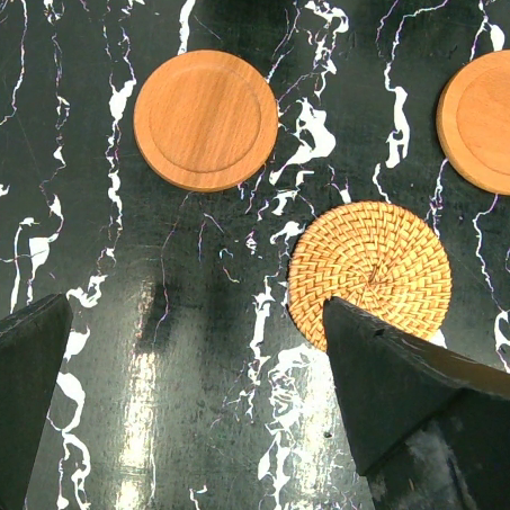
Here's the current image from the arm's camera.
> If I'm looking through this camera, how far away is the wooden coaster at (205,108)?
27.3 centimeters.
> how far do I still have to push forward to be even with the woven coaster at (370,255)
8.8 centimeters.
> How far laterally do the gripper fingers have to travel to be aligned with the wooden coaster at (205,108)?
Right 0.5 centimeters.
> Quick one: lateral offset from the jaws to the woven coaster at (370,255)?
Right 10.5 centimeters.
